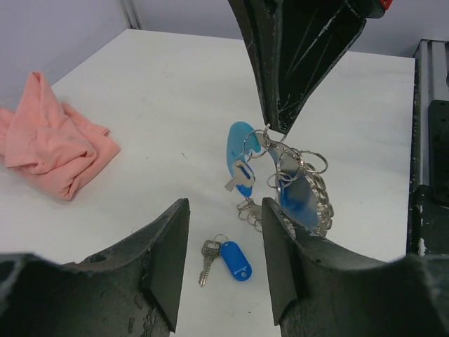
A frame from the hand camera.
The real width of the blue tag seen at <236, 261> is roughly 2 centimetres.
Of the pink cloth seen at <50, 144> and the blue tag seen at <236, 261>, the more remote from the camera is the pink cloth.
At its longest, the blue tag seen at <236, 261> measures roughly 5 centimetres.
